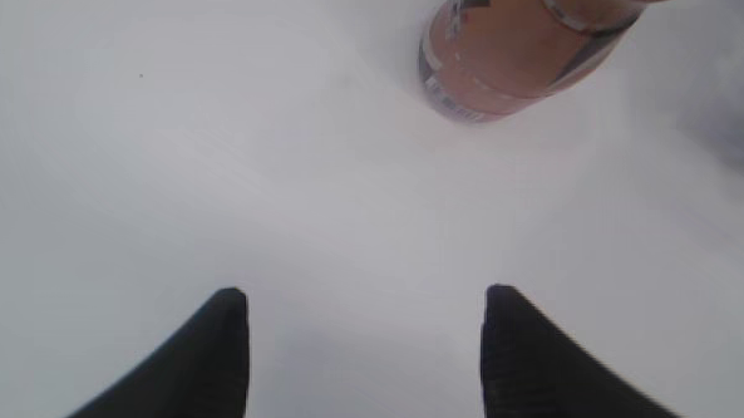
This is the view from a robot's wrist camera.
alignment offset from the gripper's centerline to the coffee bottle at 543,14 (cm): right 5.3, up 5.0
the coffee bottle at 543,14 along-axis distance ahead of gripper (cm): 8.9
